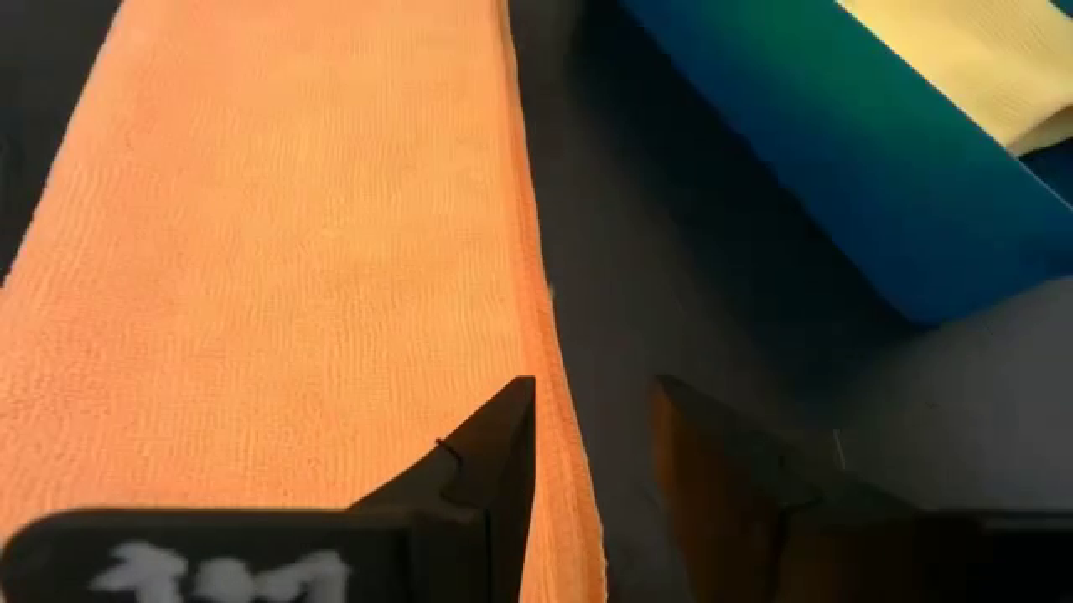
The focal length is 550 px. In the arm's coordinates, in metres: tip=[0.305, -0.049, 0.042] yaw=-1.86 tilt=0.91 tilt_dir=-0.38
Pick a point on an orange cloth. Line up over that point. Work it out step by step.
Orange cloth: pixel (277, 307)
Going straight down, the gripper lands at: (554, 463)
Error right in the image ≈ -0.086 m
Error up in the image ≈ 0.044 m
Image right, in the arm's axes = (cos(yaw), sin(yaw)) = (cos(-1.86), sin(-1.86)) = (-0.285, -0.958)
Image up, in the arm's axes = (-sin(yaw), cos(yaw)) = (0.958, -0.285)
Move = error right × image right + error up × image up = -0.086 × (-0.285, -0.958) + 0.044 × (0.958, -0.285) = (0.067, 0.070) m
Target = tip + move = (0.305, -0.049) + (0.067, 0.070) = (0.372, 0.021) m
Length of the move = √(0.067² + 0.070²) = 0.097 m
Lined up to begin with (within 0.02 m)? 0.097 ≥ 0.02, so no
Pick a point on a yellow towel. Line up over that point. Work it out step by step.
Yellow towel: pixel (990, 47)
Going straight down, the gripper lands at: (554, 463)
Error right in the image ≈ 0.208 m
Error up in the image ≈ 0.198 m
Image right, in the arm's axes = (cos(yaw), sin(yaw)) = (cos(-1.86), sin(-1.86)) = (-0.285, -0.958)
Image up, in the arm's axes = (-sin(yaw), cos(yaw)) = (0.958, -0.285)
Move = error right × image right + error up × image up = 0.208 × (-0.285, -0.958) + 0.198 × (0.958, -0.285) = (0.130, -0.256) m
Target = tip + move = (0.305, -0.049) + (0.130, -0.256) = (0.435, -0.305) m
Length of the move = √(0.130² + (-0.256)²) = 0.287 m
Lined up to begin with (within 0.02 m)? 0.287 ≥ 0.02, so no
